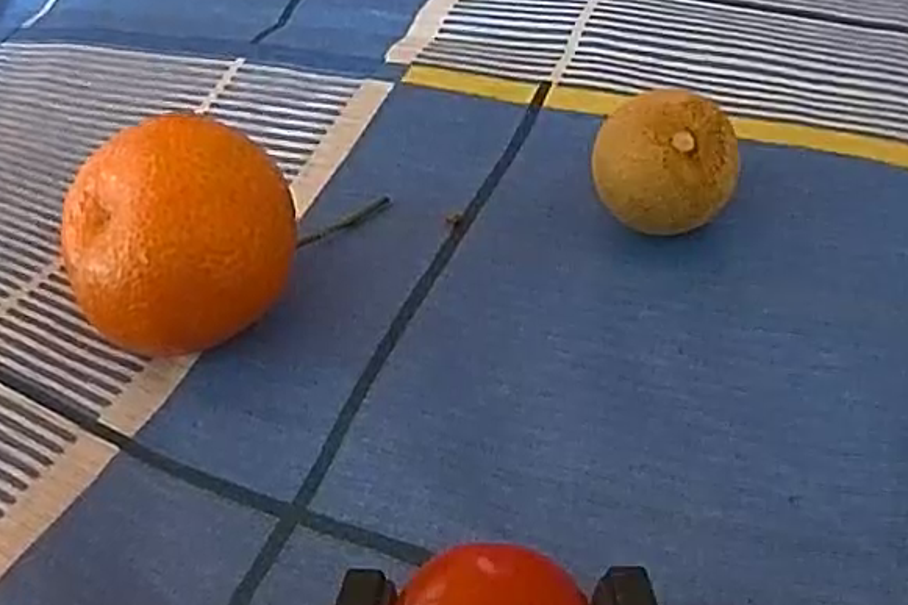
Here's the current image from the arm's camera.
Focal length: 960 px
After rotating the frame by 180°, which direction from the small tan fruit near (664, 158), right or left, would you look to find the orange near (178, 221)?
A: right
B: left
A: right
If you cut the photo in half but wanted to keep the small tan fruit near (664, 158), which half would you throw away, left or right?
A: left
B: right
A: left
